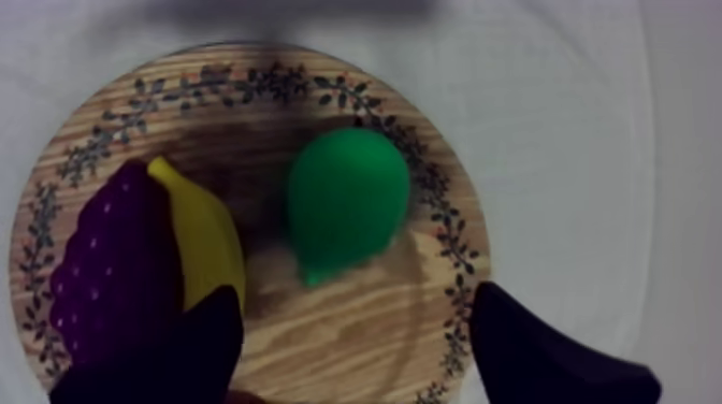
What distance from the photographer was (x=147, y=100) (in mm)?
186

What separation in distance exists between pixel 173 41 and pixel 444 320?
234 mm

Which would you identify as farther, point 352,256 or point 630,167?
point 630,167

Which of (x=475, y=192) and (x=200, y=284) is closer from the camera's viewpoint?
(x=200, y=284)

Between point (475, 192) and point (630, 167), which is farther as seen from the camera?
point (630, 167)

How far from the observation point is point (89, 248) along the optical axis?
0.160m

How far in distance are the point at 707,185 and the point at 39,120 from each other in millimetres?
489

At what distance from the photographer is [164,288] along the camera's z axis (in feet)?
0.595

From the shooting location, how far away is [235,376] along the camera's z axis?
0.776 ft

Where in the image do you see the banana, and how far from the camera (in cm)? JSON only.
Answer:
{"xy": [199, 236], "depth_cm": 19.0}

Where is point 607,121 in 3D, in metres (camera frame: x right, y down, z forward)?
(0.187, -0.065, 0.291)

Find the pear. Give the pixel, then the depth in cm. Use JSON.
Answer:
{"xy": [346, 204], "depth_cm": 17.9}

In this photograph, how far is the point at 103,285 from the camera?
0.160 meters

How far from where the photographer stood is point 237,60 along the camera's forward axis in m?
0.197

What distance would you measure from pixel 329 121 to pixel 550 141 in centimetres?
16.0

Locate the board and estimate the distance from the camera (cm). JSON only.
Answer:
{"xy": [247, 80], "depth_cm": 20.1}

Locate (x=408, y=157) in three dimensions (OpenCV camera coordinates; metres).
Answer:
(0.020, -0.026, 0.235)

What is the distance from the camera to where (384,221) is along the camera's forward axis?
0.185m

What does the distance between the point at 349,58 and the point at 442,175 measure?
0.282ft

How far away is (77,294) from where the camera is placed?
0.156m
